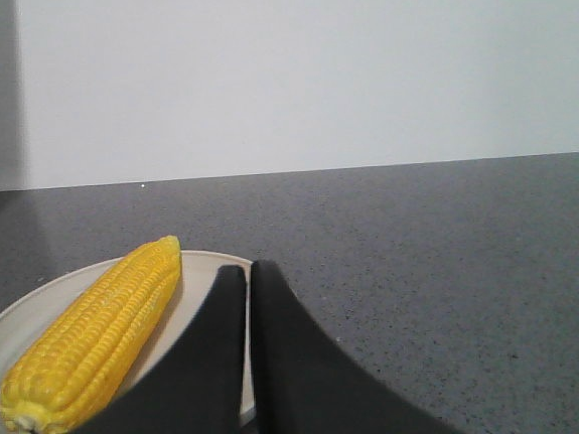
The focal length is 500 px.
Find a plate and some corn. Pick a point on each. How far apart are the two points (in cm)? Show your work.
Plate: at (22, 322), depth ≈ 33.1 cm
Corn: at (69, 374), depth ≈ 24.0 cm
Offset across the image ≈ 6.3 cm
Depth offset = 33.1 - 24.0 = 9.1 cm
Distance = sqrt(offset across the image^2 + depth offset^2) = sqrt(6.3^2 + 9.1^2) = 11.1 cm
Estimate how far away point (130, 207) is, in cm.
57.5
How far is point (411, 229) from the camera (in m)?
0.47
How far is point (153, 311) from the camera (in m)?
0.31
